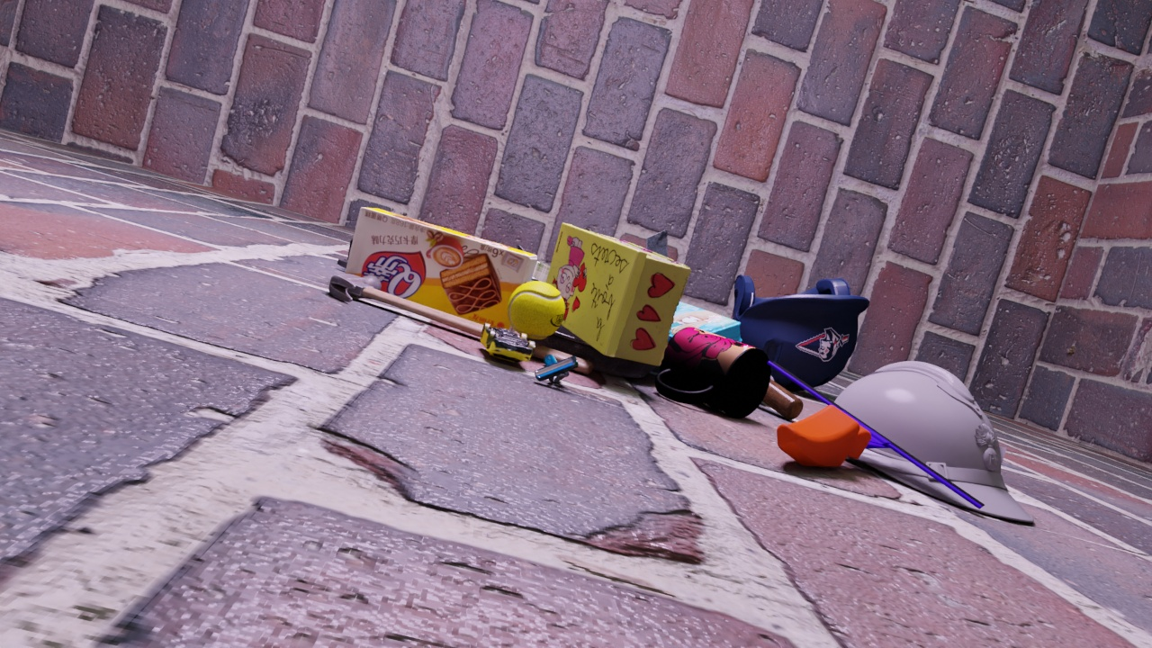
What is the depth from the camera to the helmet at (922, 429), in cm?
88.4
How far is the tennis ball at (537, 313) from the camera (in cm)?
93.0
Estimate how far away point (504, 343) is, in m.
0.833
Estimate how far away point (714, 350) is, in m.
1.121
